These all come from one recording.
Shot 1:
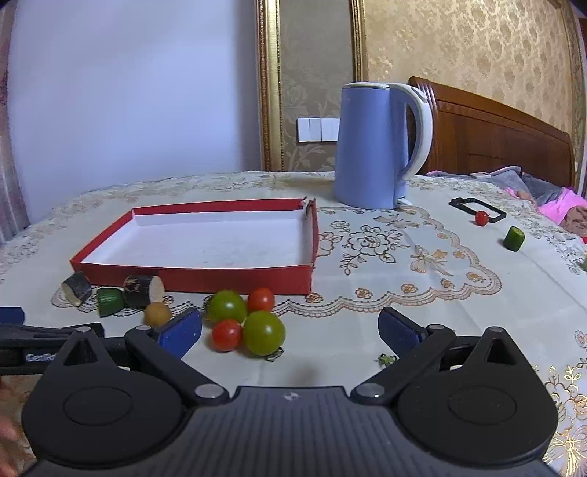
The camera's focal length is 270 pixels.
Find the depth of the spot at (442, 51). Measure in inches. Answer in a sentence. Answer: The camera is 35.5 inches from the spot at (442, 51).
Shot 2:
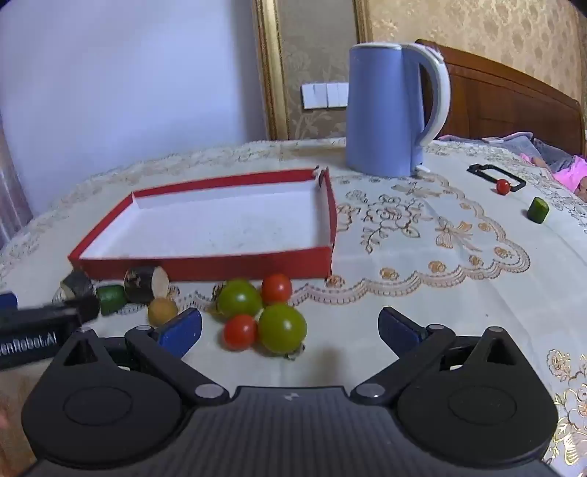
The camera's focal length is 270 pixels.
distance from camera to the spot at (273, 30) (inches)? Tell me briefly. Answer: Somewhere near 27.3 inches.
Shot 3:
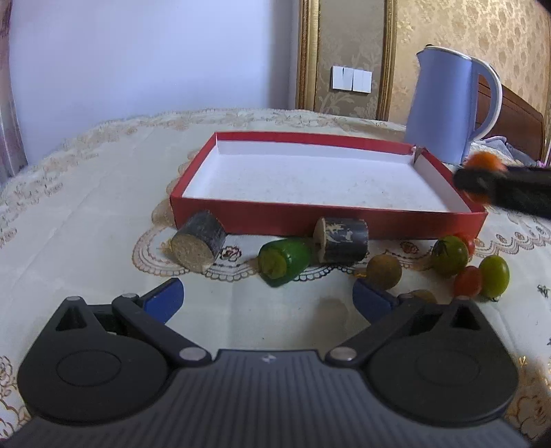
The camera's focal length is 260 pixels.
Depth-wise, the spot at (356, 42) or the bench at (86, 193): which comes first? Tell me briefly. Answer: Should be the bench at (86, 193).
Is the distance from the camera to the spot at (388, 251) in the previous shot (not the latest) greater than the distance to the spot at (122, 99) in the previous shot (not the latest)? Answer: no
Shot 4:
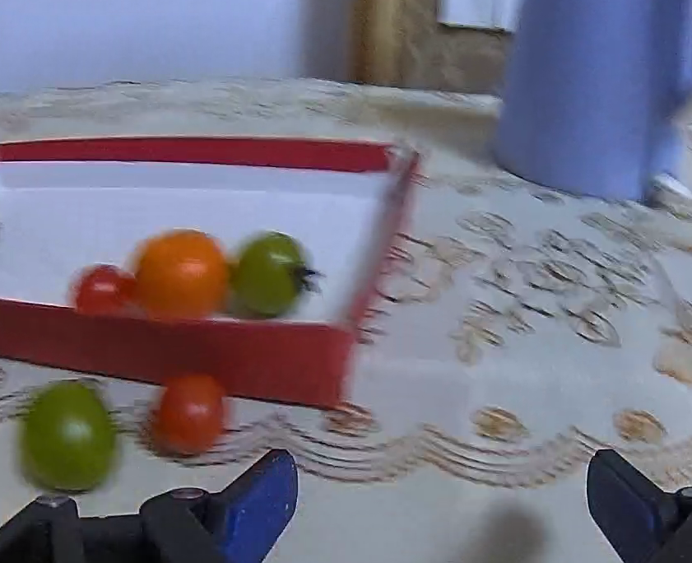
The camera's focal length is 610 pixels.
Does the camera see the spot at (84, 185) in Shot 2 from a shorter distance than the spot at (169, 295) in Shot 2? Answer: no
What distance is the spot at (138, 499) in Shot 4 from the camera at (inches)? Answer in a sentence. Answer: It's roughly 7.0 inches from the lens.
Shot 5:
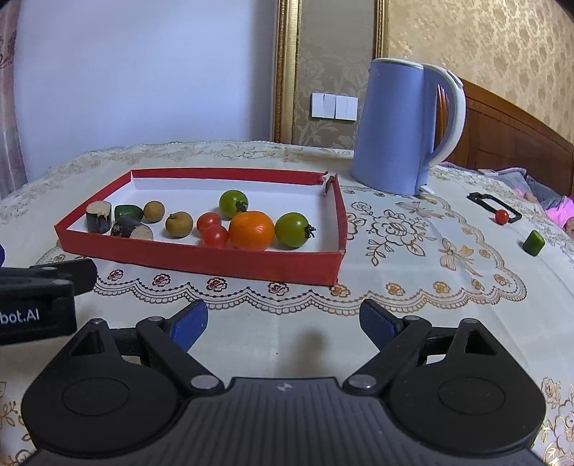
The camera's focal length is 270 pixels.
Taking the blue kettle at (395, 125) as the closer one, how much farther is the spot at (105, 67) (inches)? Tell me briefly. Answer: By about 12.9 inches.
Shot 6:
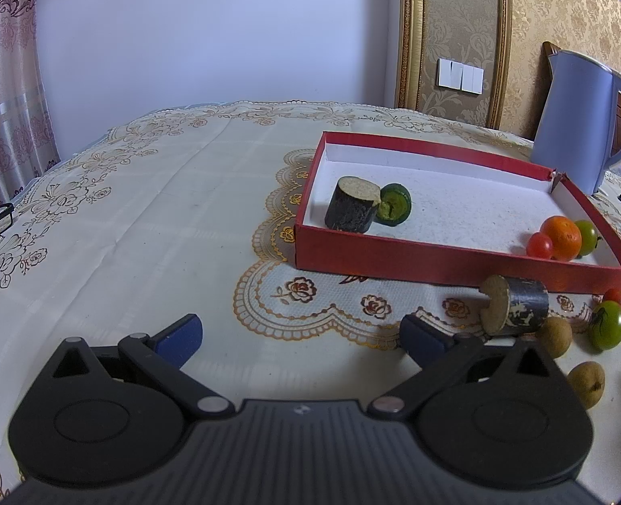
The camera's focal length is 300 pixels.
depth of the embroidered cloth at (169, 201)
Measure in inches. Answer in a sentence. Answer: It's about 10.2 inches away.
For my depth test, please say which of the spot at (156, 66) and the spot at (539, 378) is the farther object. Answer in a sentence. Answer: The spot at (156, 66) is the farther one.
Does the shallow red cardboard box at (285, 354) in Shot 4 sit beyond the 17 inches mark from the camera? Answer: no
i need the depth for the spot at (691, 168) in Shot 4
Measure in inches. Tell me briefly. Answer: Close to 18.6 inches.
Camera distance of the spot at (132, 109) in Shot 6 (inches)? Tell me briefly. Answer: Approximately 30.3 inches.
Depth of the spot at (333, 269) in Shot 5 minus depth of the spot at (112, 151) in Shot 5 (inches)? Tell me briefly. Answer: Around -16.2 inches, I think.
